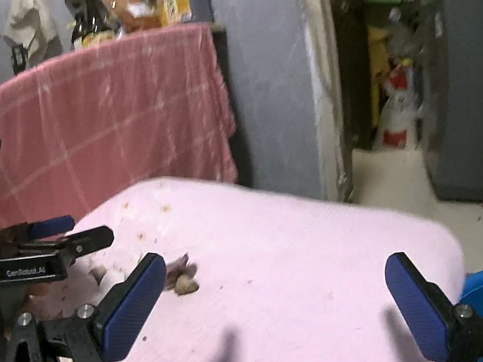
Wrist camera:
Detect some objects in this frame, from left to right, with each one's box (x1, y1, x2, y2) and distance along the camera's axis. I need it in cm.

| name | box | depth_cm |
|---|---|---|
| dark glass bottle | [71, 10, 88, 51] | 51.5 |
| brown food scrap | [90, 265, 107, 286] | 21.3 |
| brown food scrap | [163, 271, 179, 291] | 19.6 |
| brown food scrap | [175, 274, 199, 295] | 19.0 |
| white plastic bag | [373, 90, 417, 151] | 132.2 |

